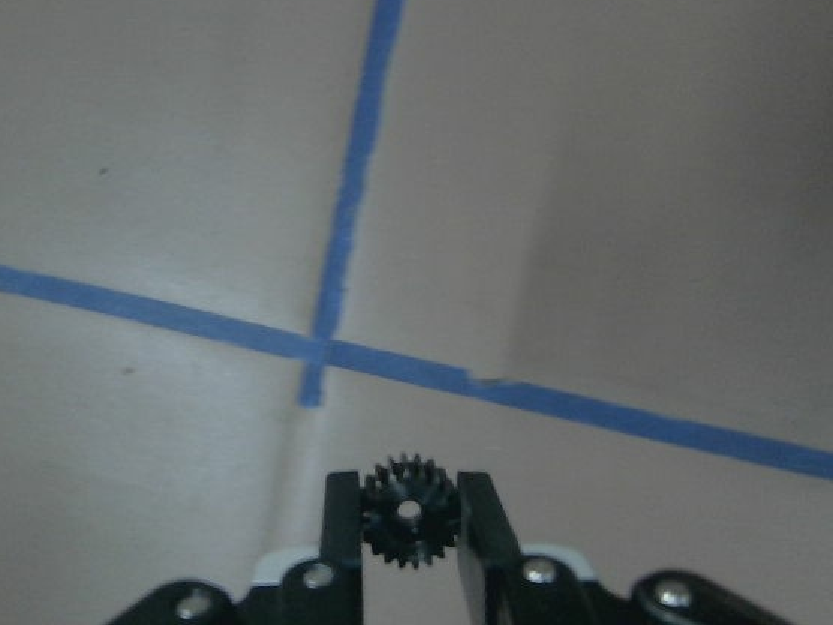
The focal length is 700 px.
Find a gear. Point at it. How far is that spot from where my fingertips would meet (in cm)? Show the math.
Where the fingertips would meet: at (407, 516), depth ≈ 16.0 cm
Gear: at (408, 501), depth ≈ 14.3 cm
Forward = object depth − fingertip depth = 14.3 − 16.0 = -1.7 cm
Right of the fingertips ≈ -0.1 cm
Down from the fingertips ≈ -0.9 cm
Straight-line distance = √(forward² + right² + down²) = √((-1.7)² + (-0.1)² + (-0.9)²) = 1.9 cm
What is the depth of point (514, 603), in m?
0.104
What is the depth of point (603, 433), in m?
0.250
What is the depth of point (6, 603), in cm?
28.1
